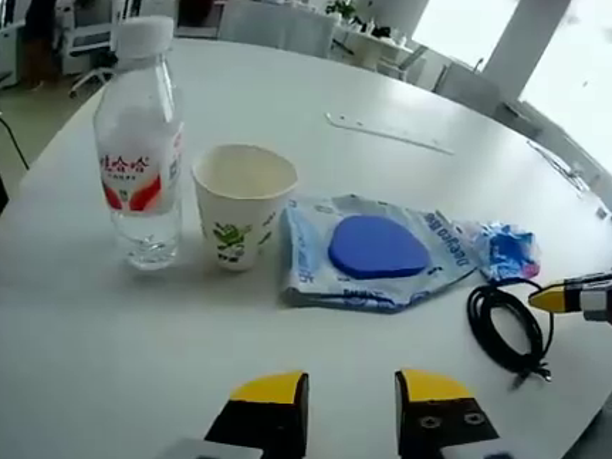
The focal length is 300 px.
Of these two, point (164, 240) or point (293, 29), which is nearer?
point (164, 240)

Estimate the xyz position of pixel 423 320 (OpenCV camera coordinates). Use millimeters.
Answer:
(104, 82, 245)

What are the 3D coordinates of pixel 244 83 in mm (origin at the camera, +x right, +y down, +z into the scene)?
(-135, -300, 562)

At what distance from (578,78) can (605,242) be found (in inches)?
88.78

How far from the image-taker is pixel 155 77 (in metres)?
0.133

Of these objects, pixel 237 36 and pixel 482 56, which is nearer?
pixel 237 36

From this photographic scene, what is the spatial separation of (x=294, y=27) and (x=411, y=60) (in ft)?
7.354

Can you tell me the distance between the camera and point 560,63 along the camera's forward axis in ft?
5.741

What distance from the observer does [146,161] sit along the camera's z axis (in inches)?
5.95

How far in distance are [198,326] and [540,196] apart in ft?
2.741

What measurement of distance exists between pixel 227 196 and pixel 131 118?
0.249ft

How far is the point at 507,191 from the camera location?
552 mm

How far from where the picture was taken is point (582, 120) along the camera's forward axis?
1.642 m

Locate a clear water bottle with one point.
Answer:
(141, 145)

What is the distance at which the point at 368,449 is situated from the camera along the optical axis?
0.507ft

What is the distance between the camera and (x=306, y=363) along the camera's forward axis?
0.640 feet

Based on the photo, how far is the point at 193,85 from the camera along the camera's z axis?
50.1 centimetres

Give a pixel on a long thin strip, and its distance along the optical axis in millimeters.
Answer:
(391, 135), 547 millimeters

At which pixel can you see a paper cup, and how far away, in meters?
[242,203], 0.182 meters
